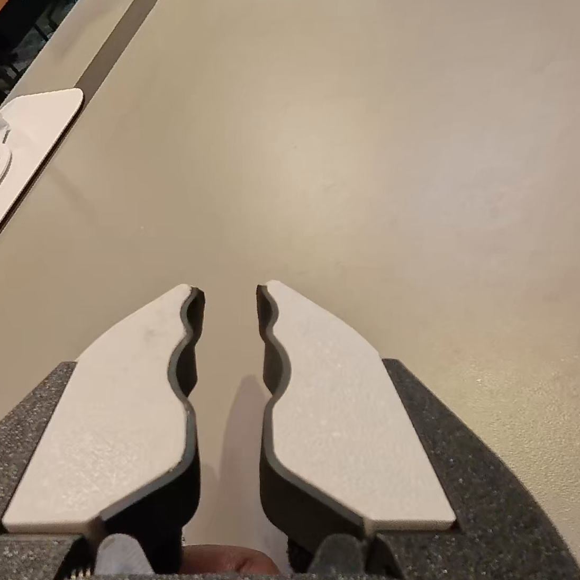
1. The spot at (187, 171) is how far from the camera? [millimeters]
around 263 millimeters
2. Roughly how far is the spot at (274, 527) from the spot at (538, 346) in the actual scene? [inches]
around 4.1 inches
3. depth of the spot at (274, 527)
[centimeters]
around 14.2 centimeters
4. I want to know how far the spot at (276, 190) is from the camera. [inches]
around 8.8 inches
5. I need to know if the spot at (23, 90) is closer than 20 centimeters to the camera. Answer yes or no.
no
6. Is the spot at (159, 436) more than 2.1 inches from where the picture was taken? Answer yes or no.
yes
